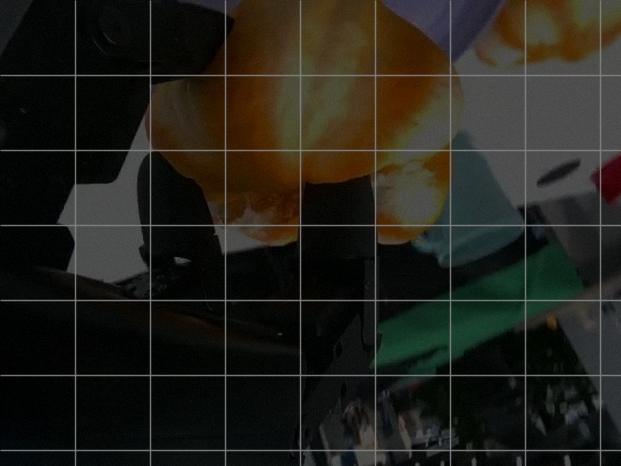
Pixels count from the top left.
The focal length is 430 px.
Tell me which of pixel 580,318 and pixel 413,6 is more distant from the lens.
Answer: pixel 580,318
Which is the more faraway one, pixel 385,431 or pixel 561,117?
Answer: pixel 385,431
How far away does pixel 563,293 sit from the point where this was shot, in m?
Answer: 1.024 m
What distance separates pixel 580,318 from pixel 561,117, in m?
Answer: 2.367 m
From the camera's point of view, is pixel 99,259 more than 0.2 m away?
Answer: yes
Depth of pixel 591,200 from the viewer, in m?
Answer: 2.046 m
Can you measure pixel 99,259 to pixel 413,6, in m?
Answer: 0.313 m
